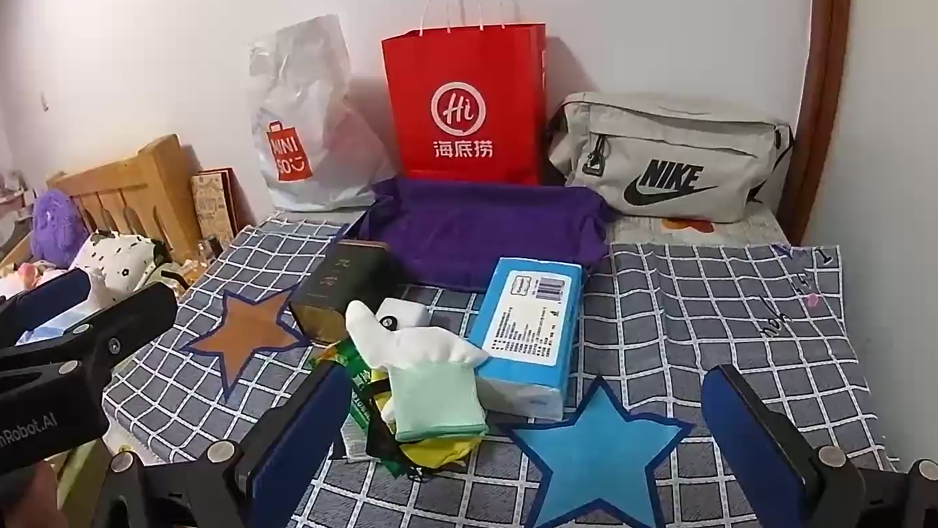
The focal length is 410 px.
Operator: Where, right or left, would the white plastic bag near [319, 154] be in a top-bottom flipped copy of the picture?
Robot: left
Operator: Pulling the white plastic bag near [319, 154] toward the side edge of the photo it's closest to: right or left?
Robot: left
